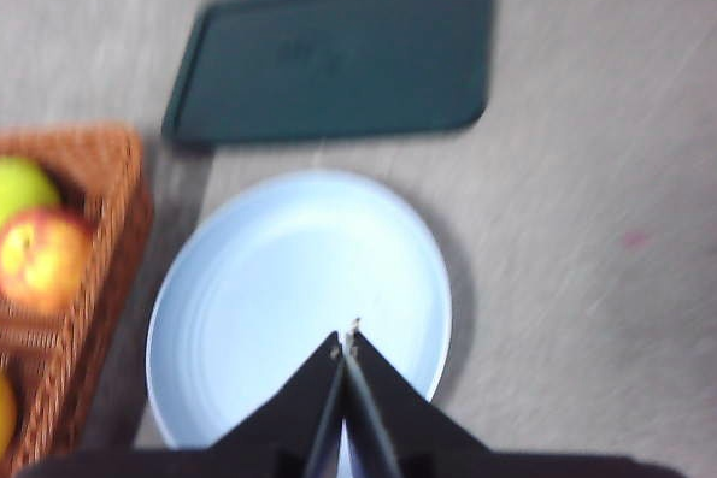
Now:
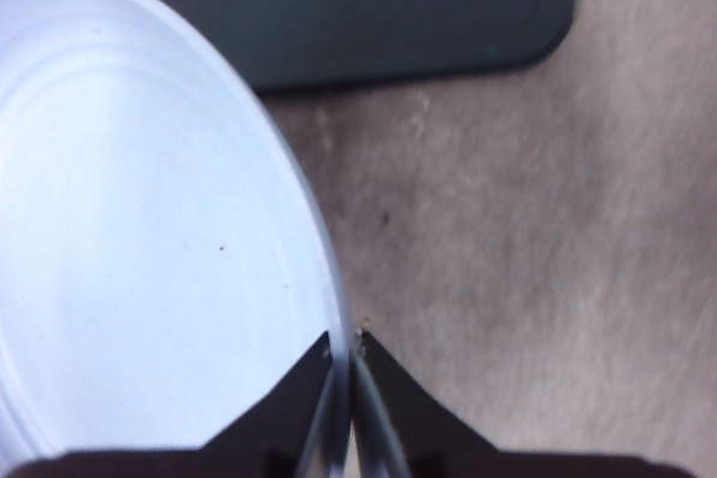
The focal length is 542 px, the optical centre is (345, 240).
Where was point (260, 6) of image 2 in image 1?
[271, 90]
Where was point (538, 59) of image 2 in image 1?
[466, 127]
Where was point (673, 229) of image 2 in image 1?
[553, 228]
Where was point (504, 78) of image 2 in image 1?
[445, 139]
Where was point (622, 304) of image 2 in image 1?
[524, 277]
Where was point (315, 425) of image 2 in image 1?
on the gripper
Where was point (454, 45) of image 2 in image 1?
[412, 117]
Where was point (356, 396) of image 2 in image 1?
on the gripper
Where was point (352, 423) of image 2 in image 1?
on the gripper
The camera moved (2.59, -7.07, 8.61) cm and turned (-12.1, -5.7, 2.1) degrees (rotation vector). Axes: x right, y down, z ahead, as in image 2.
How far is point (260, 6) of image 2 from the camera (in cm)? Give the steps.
Match in image 1: (271, 90)
Lens distortion: small
Corrected for the turn = (271, 90) rotated by (12.1, 5.7, -2.1) degrees = (314, -39)
Parallax in x = 314 − 260 = 54 px
Pixels from centre = 314 − 345 = -31 px
Depth = (focal length × move right − pixels from centre × move ahead) / parallax = (542 × 2.59 − (-31) × 8.61) / 54 = (1403.78 − (-266.91)) / 54 = 1670.69 / 54 = 30.9 cm
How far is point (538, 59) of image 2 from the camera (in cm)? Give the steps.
Match in image 1: (466, 127)
Lens distortion: small
Corrected for the turn = (466, 127) rotated by (12.1, 5.7, -2.1) degrees = (528, -11)
Parallax in y = -11 − 59 = -70 px
Pixels from centre = -11 − 240 = -251 px
Depth = (focal length × move down − pixels from centre × move ahead) / parallax = (542 × (-7.07) − (-251) × 8.61) / (-70) = (-3831.94 − (-2161.11)) / (-70) = -1670.83 / (-70) = 23.9 cm
